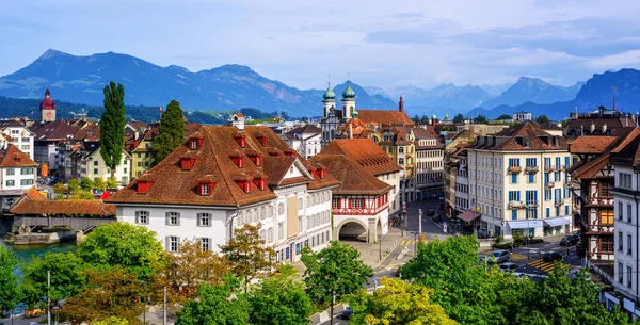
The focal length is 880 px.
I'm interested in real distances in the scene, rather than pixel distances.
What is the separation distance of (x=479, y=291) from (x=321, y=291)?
11010 millimetres

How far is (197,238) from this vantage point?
2635 inches

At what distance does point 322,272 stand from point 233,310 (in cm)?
1126

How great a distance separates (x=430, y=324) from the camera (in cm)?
4147

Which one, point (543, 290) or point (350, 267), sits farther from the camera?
point (350, 267)

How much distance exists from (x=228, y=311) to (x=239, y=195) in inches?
935

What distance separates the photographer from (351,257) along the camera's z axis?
55531mm

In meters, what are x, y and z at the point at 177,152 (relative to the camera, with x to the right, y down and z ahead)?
(-11.64, -0.78, 72.31)

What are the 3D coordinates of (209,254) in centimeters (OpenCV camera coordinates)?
(-674, 560, 5403)

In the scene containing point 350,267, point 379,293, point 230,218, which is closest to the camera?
point 379,293

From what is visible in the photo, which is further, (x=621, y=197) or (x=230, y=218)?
(x=230, y=218)

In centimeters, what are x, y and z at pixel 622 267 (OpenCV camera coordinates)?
(1911, 667, 5591)

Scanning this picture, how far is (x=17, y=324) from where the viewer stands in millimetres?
54969

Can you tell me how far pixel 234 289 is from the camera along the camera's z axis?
168 ft

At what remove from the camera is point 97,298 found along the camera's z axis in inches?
1927

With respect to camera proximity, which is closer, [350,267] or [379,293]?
[379,293]

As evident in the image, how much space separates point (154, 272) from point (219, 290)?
39.4 ft

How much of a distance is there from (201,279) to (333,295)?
8.45 metres

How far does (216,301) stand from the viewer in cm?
4441

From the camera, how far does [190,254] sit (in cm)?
5341

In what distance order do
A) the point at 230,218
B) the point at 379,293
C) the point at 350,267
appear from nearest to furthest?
1. the point at 379,293
2. the point at 350,267
3. the point at 230,218

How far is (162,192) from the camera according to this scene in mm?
68500

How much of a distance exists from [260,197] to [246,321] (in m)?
23.6
